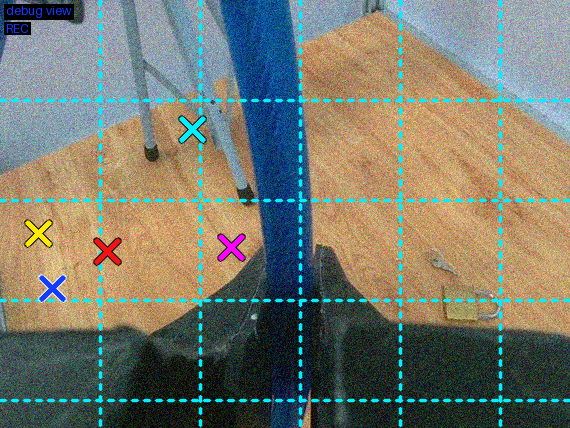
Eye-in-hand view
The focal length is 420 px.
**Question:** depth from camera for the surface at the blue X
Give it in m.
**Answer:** Approximately 0.500 metres.

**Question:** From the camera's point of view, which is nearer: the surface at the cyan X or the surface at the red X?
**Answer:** The surface at the red X.

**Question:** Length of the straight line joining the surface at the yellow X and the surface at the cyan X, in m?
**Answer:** Approximately 0.247 metres.

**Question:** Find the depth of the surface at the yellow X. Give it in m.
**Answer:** Approximately 0.550 metres.

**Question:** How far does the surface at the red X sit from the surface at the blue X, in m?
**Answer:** Approximately 0.070 metres.

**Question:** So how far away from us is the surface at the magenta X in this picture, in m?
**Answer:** Approximately 0.502 metres.

